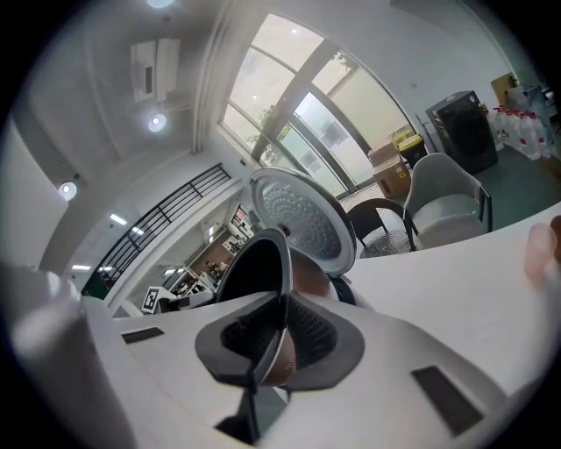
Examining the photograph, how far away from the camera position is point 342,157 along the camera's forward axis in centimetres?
302.3

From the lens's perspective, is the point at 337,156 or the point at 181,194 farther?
the point at 181,194

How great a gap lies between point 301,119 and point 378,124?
183.6 centimetres

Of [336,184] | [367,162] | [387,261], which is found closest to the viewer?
[387,261]

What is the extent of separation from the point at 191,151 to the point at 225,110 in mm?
2423

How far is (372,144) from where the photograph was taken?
2.383 metres

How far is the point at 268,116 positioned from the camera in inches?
126.86

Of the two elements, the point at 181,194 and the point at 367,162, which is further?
the point at 181,194

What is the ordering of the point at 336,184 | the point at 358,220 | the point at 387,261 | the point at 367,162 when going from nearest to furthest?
the point at 387,261 < the point at 358,220 < the point at 367,162 < the point at 336,184

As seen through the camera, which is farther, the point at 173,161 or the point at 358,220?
the point at 173,161

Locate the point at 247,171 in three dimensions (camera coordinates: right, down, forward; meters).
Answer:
(-1.368, -2.218, 4.881)

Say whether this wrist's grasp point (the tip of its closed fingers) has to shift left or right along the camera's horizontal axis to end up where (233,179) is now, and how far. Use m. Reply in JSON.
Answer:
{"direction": "left", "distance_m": 2.119}

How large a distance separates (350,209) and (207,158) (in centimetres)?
619.8

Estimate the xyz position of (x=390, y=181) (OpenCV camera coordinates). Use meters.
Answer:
(1.848, -0.798, 1.860)

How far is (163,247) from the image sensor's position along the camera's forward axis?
3.719 m

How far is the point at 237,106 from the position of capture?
3.399 meters

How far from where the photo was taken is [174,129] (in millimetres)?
3771

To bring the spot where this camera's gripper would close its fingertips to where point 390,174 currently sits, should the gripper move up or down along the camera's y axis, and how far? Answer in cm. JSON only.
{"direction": "up", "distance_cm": 94.4}

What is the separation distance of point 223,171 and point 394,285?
6.639 metres

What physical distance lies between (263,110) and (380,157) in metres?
3.428

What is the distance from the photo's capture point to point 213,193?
4.875 meters

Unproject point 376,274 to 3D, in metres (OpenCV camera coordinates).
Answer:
(0.354, 0.172, 0.430)

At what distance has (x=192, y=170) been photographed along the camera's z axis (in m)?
4.810

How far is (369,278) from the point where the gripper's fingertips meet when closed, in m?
0.496

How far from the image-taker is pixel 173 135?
3.953 m

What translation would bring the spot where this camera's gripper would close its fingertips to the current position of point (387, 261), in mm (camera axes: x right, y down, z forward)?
(407, 75, 323)

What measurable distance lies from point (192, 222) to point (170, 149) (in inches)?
135.54
